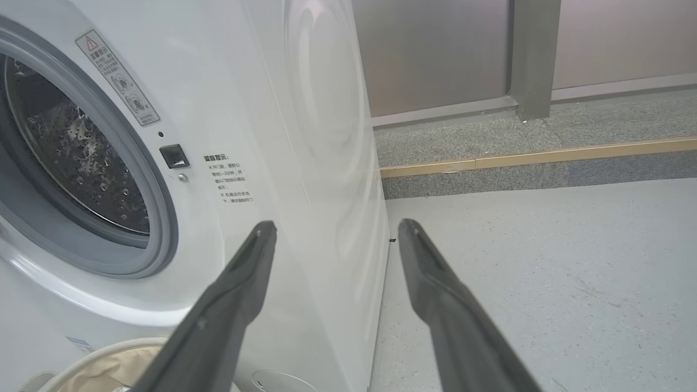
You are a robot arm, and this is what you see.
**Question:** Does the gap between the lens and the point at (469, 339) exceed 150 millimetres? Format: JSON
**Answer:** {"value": false}

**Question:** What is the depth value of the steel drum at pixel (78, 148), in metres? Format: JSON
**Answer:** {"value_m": 0.464}

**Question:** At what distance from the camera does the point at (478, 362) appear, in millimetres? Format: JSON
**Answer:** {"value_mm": 65}

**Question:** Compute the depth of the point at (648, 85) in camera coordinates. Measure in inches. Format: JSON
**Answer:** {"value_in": 37.2}

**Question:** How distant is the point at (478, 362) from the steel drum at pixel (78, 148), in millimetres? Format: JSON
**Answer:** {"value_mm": 620}

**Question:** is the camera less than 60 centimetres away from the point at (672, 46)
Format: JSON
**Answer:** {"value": false}

